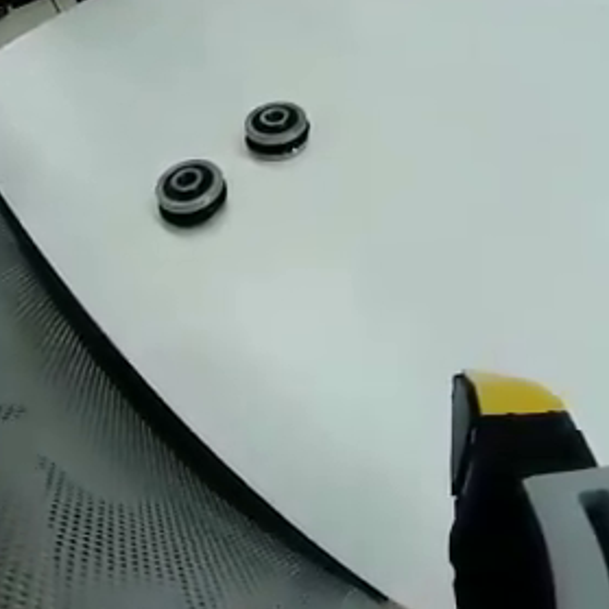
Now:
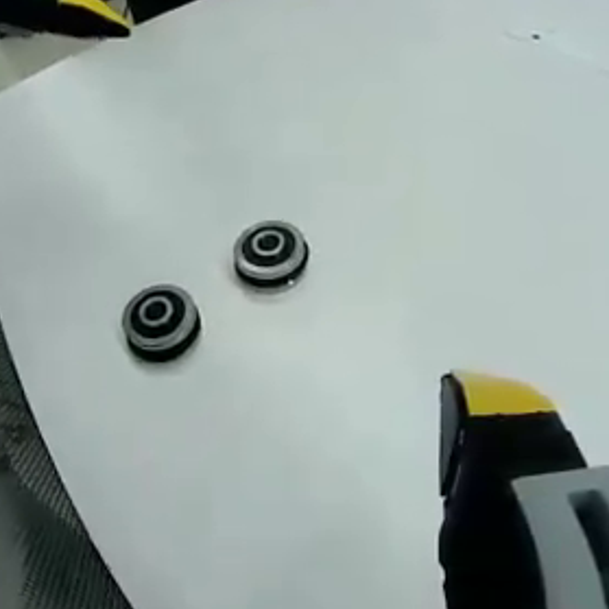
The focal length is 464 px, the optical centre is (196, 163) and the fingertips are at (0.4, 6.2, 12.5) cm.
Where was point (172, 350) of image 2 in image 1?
[203, 213]
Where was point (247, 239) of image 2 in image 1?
[255, 115]
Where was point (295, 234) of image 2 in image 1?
[297, 110]
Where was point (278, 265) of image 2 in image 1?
[284, 132]
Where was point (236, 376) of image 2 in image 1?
[259, 237]
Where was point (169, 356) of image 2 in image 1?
[200, 219]
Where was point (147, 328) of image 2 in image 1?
[179, 193]
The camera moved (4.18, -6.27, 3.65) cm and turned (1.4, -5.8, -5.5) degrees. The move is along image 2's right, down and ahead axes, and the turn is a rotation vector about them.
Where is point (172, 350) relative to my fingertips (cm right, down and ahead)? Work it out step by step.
Match in image 1: (203, 213)
Lens distortion: too large to triangulate
Depth by eye ≈ 22.8 cm
Right of the camera ≈ -1.3 cm
Down from the camera ≈ 9.8 cm
Offset = (right, down, depth) - fingertips = (-1.3, 9.8, 22.8) - (0.4, 6.2, 12.5) = (-1.7, 3.6, 10.3) cm
Between the fingers? no
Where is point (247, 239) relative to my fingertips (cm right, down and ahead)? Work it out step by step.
Match in image 1: (255, 115)
Lens distortion: small
Without the rotation = (255, 115) rotated by (-1.4, 5.8, 5.5) degrees = (307, 134)
Parallax in y = 134 - 239 = -105 px
Pixels from centre = 134 - 163 = -29 px
Depth = (focal length · move down - pixels from centre · move ahead) / parallax = (464 · (-6.27) - (-29) · 3.65) / (-105) = (-2909.28 - (-105.85)) / (-105) = -2803.43 / (-105) = 26.7 cm
Right of the camera = (x - centre x) · depth / focal length = (247 - 196) · 26.7 / 464 = 2.9 cm
Down from the camera = (y - centre y) · depth / focal length = (239 - 163) · 26.7 / 464 = 4.4 cm
Offset = (right, down, depth) - fingertips = (2.9, 4.4, 26.7) - (0.4, 6.2, 12.5) = (2.5, -1.8, 14.2) cm
Between the fingers? no
